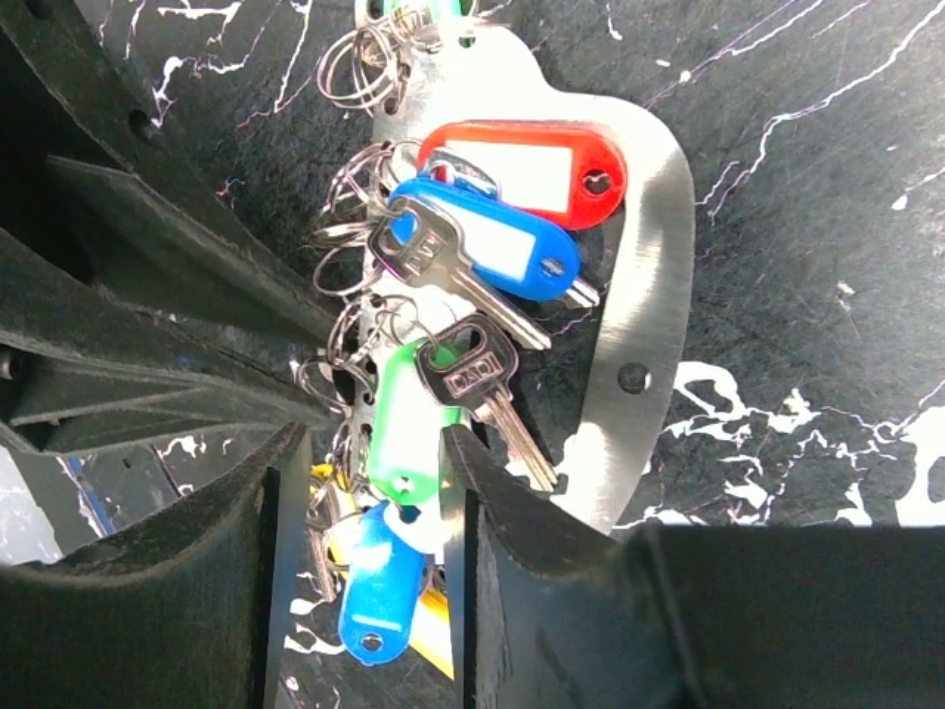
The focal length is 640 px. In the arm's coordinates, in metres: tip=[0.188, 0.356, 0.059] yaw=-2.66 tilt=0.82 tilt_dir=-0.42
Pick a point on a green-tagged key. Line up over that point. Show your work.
Green-tagged key: at (409, 424)
Spot straight below the gripper: (422, 408)
Gap right in the image ≈ -0.004 m
Gap up in the image ≈ -0.005 m
Image right, in the arm's axes = (cos(yaw), sin(yaw)) = (cos(-2.66), sin(-2.66)) = (-0.886, -0.463)
Image up, in the arm's axes = (-sin(yaw), cos(yaw)) = (0.463, -0.886)
Move = gap right × image right + gap up × image up = -0.004 × (-0.886, -0.463) + (-0.005) × (0.463, -0.886) = (0.001, 0.006) m
New position = tip + move = (0.188, 0.356) + (0.001, 0.006) = (0.189, 0.362) m
Length of the move = √(0.001² + 0.006²) = 0.006 m
Lined up to begin with (within 0.02 m)? 0.006 < 0.02, so yes
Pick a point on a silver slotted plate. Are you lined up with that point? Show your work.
Silver slotted plate: at (479, 81)
Spot straight below the gripper: (422, 408)
Gap right in the image ≈ 0.007 m
Gap up in the image ≈ 0.081 m
Image right, in the arm's axes = (cos(yaw), sin(yaw)) = (cos(-2.66), sin(-2.66)) = (-0.886, -0.463)
Image up, in the arm's axes = (-sin(yaw), cos(yaw)) = (0.463, -0.886)
Move = gap right × image right + gap up × image up = 0.007 × (-0.886, -0.463) + 0.081 × (0.463, -0.886) = (0.031, -0.075) m
New position = tip + move = (0.188, 0.356) + (0.031, -0.075) = (0.219, 0.281) m
Length of the move = √(0.031² + (-0.075)²) = 0.081 m
Lined up (within 0.02 m)? 0.081 ≥ 0.02, so no
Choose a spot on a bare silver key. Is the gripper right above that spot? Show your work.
Bare silver key: at (427, 262)
Spot straight below the gripper: (422, 408)
Gap right in the image ≈ -0.001 m
Gap up in the image ≈ 0.038 m
Image right, in the arm's axes = (cos(yaw), sin(yaw)) = (cos(-2.66), sin(-2.66)) = (-0.886, -0.463)
Image up, in the arm's axes = (-sin(yaw), cos(yaw)) = (0.463, -0.886)
Move = gap right × image right + gap up × image up = -0.001 × (-0.886, -0.463) + 0.038 × (0.463, -0.886) = (0.018, -0.033) m
New position = tip + move = (0.188, 0.356) + (0.018, -0.033) = (0.206, 0.323) m
Length of the move = √(0.018² + (-0.033)²) = 0.038 m
Lined up (within 0.02 m)? 0.038 ≥ 0.02, so no
